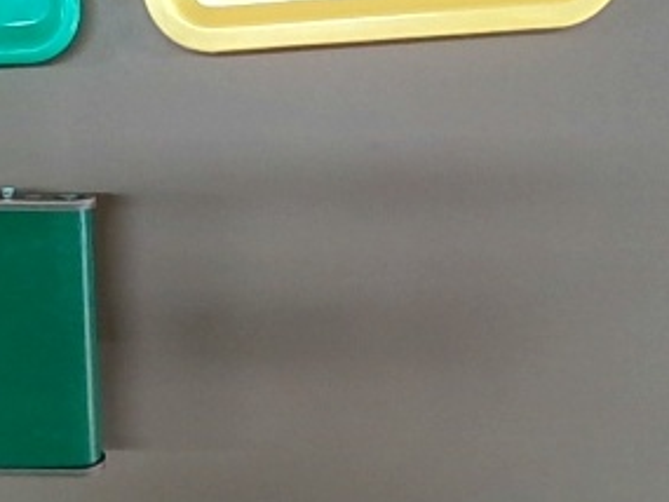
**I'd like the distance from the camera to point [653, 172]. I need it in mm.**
558

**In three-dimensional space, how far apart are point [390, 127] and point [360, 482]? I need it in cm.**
23.0

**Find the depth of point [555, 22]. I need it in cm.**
51.2

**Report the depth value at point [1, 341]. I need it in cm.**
49.0

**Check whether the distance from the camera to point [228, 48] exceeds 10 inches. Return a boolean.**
true

